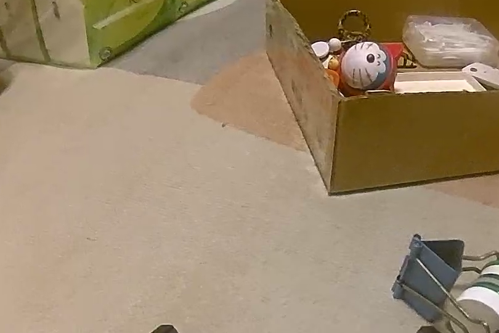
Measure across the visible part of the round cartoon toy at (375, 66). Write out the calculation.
Real size ~ 4.2 cm
Edge pixels: (339, 68), (396, 65)
Apparent size = sqrt((396 - 339)**2 + (68 - 65)**2) = 57 px
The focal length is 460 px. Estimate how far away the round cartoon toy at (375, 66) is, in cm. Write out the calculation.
Depth = focal length * real size / apparent size = 460 * 4.2 / 57 = 33.9 cm
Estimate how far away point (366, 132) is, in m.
0.24
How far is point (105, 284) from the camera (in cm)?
22.1
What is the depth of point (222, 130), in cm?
31.9
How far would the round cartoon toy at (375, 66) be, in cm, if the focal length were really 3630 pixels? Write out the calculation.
Depth = focal length * real size / apparent size = 3630 * 4.2 / 57 = 267.5 cm
